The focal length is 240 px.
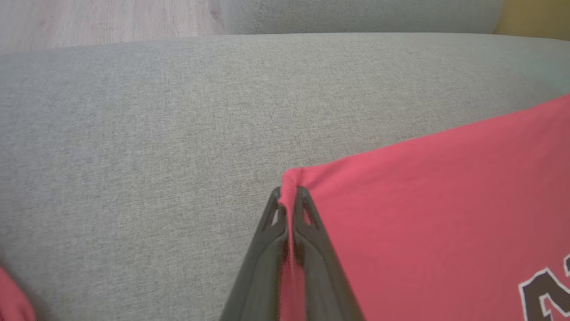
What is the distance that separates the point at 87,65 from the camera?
0.695ft

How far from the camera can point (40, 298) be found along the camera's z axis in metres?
0.12

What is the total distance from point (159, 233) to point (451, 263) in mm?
191

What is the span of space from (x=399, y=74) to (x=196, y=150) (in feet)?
0.68

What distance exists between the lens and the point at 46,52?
0.22m

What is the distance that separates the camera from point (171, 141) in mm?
178

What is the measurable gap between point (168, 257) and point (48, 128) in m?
0.14

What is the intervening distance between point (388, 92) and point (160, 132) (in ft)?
0.66

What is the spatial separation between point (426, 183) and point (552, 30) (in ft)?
2.04

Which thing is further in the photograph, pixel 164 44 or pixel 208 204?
pixel 164 44

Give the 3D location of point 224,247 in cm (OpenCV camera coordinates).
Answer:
(-3.8, 5.4, 14.8)

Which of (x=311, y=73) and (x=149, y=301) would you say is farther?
(x=311, y=73)

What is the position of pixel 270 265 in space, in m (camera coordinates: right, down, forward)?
(-0.004, 0.029, 0.067)

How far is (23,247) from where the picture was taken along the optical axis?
0.14 m

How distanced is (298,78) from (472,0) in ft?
1.59

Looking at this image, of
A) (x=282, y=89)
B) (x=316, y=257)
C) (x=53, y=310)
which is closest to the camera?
(x=316, y=257)

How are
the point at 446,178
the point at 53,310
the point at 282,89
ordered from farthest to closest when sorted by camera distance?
the point at 282,89
the point at 446,178
the point at 53,310

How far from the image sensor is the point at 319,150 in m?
0.19

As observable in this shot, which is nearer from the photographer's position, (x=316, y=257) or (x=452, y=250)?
(x=316, y=257)

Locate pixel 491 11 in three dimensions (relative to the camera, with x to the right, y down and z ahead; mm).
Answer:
(432, -314, 493)

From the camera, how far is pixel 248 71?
0.734 ft

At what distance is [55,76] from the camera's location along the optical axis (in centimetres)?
20.1

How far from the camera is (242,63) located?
0.23 metres
